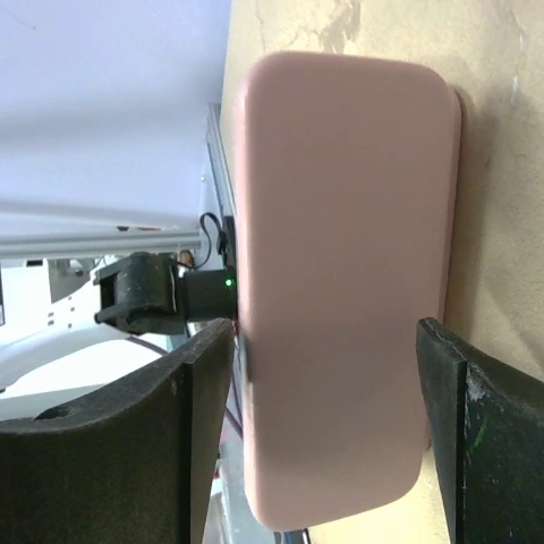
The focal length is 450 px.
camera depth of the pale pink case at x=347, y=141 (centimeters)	13.5
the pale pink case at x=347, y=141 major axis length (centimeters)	16.4
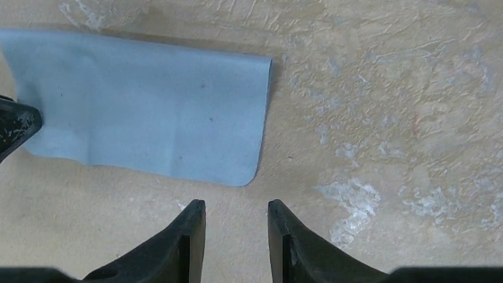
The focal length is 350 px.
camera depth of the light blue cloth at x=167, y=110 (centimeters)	17.7
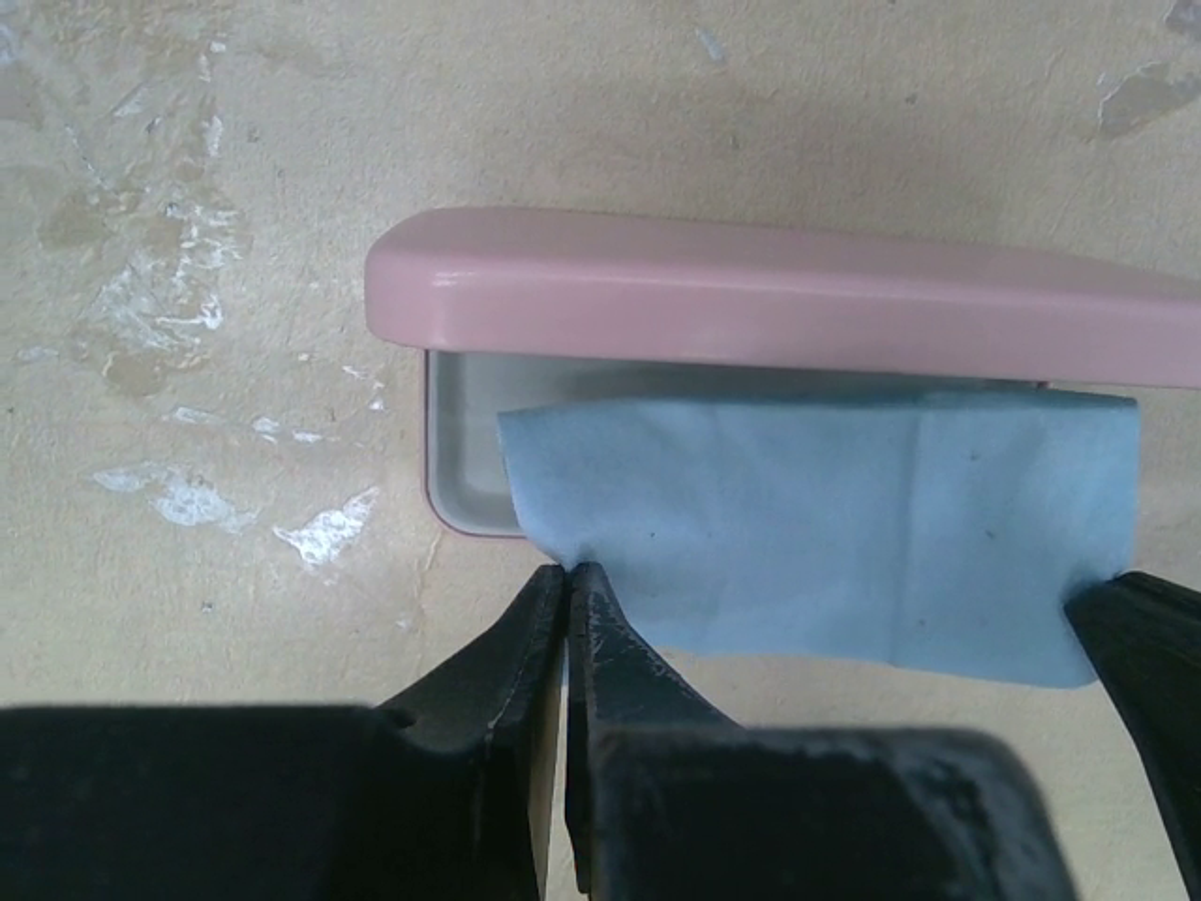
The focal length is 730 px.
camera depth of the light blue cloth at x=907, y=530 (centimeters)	15.6
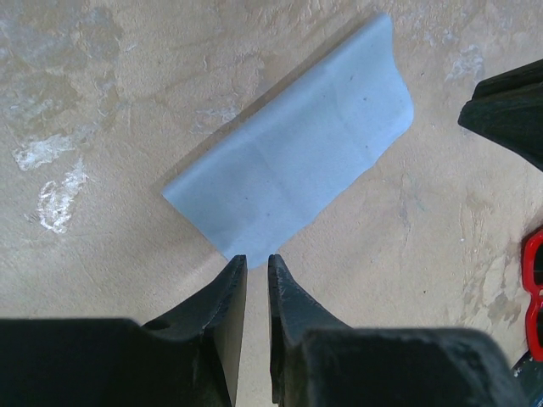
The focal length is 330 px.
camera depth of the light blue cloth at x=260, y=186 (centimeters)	16.9
